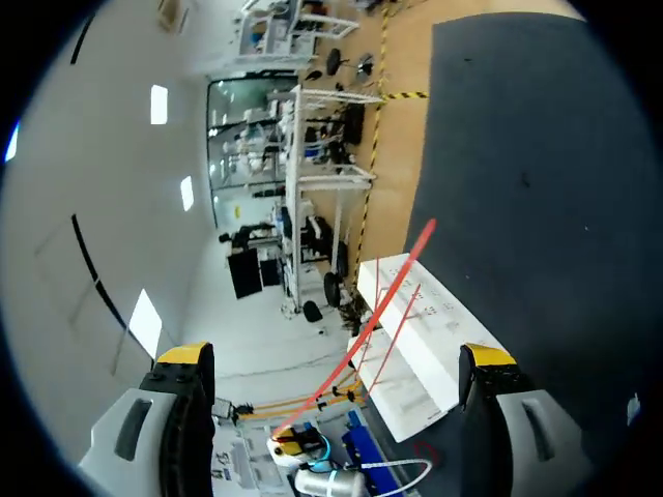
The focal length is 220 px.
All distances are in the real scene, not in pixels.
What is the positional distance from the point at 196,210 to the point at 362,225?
160.67 inches

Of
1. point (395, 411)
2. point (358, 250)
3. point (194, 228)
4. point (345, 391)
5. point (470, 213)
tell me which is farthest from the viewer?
point (194, 228)

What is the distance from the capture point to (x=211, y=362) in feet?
0.271

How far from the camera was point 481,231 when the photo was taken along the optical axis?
0.254 m

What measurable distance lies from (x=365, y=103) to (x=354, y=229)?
1.401 m

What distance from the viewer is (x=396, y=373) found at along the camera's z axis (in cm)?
41.6

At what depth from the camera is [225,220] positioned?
16.240 feet

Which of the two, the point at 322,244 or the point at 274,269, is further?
the point at 322,244

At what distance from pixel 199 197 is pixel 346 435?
17.859 ft

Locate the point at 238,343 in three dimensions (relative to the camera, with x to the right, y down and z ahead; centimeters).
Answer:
(-140.3, 128.2, 270.8)

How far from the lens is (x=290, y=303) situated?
2.535 metres

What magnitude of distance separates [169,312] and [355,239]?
2918 millimetres

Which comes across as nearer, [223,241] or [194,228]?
[223,241]

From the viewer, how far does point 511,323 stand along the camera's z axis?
0.698 feet

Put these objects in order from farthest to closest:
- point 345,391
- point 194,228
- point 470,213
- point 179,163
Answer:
point 194,228 > point 179,163 > point 345,391 > point 470,213

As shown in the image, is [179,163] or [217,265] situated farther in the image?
[217,265]

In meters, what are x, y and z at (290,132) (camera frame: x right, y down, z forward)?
(-0.354, -0.922, 1.453)

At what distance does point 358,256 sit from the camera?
98.04 inches

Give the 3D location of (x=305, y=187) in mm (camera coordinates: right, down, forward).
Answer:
(-268, -547, 1758)

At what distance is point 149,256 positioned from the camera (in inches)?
84.26

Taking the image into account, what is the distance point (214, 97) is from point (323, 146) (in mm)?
3656

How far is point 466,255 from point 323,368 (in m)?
2.661

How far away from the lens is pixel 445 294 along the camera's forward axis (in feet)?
1.043
